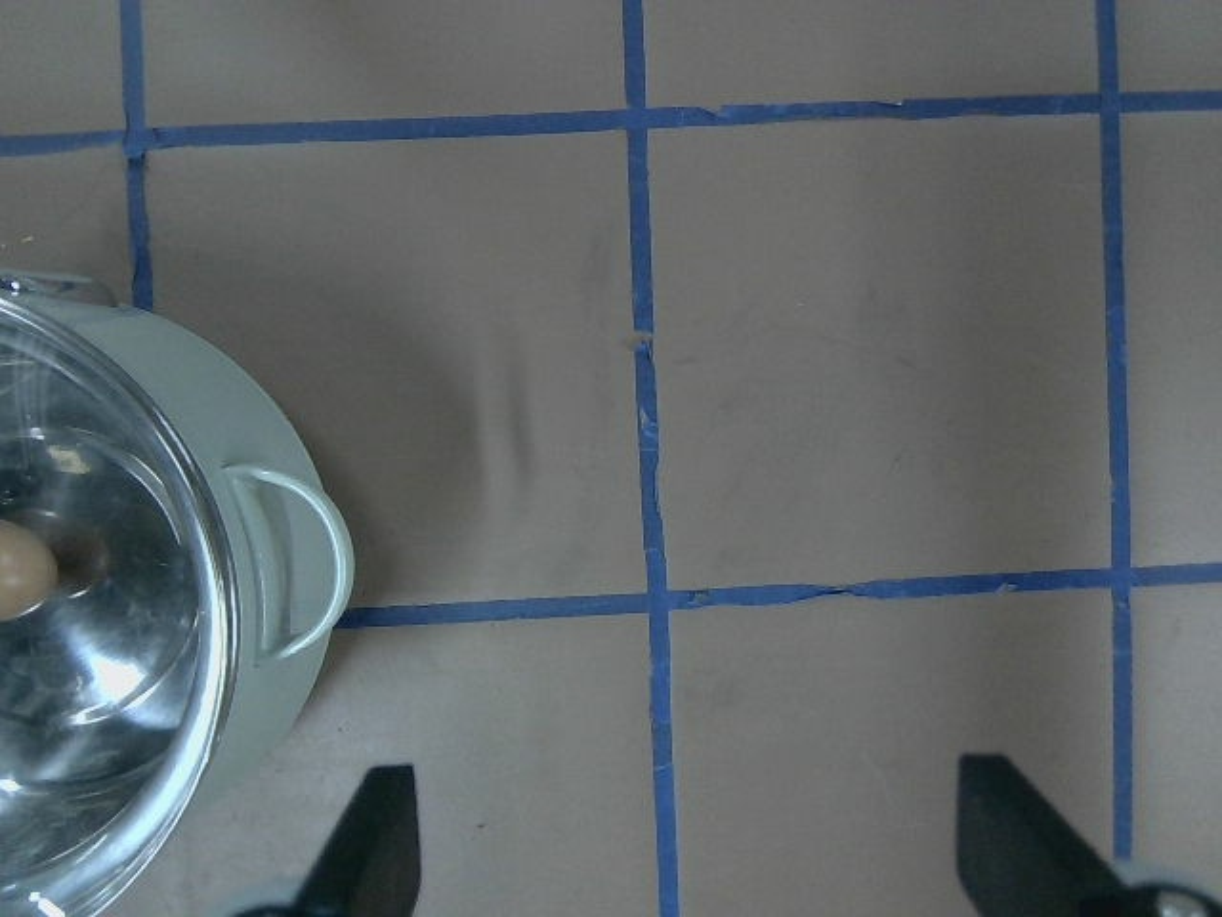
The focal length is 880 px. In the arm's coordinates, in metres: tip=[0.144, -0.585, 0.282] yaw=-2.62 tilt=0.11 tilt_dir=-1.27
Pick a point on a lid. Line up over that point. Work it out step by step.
Lid: pixel (117, 581)
Where the gripper would land: (629, 583)
Offset right in the picture ≈ -0.229 m
Offset up in the picture ≈ 0.011 m
Picture right, in the arm's axes = (cos(yaw), sin(yaw)) = (cos(-2.62), sin(-2.62)) = (-0.867, -0.498)
Picture up, in the arm's axes = (-sin(yaw), cos(yaw)) = (0.498, -0.867)
Move = offset right × picture right + offset up × picture up = -0.229 × (-0.867, -0.498) + 0.011 × (0.498, -0.867) = (0.204, 0.105) m
Target = tip + move = (0.144, -0.585) + (0.204, 0.105) = (0.348, -0.480) m
Distance to move = √(0.204² + 0.105²) = 0.229 m
Lined up already (within 0.02 m)? 0.229 ≥ 0.02, so no
